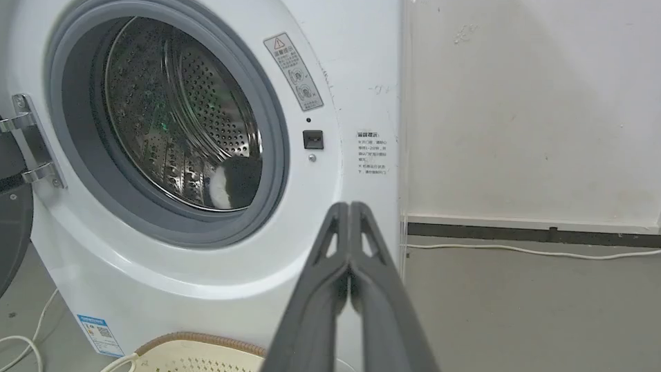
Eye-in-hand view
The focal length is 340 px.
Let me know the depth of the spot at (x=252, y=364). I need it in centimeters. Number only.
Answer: 52.6
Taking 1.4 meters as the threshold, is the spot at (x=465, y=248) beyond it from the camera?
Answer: no
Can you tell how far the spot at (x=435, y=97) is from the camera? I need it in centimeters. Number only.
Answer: 82.2
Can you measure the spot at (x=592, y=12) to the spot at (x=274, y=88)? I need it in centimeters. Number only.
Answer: 72.5
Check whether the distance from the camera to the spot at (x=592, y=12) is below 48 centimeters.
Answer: no
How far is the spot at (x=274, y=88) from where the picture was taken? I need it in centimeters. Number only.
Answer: 36.6
